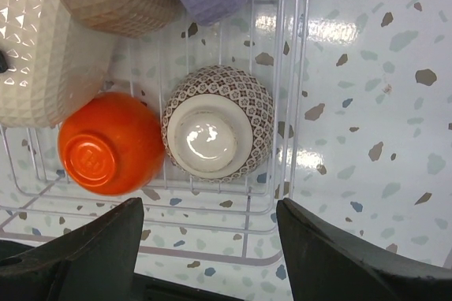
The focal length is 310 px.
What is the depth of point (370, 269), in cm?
6.5
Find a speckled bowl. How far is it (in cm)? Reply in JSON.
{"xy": [218, 114], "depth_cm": 25.2}
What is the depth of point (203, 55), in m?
0.315
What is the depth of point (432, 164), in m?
0.309
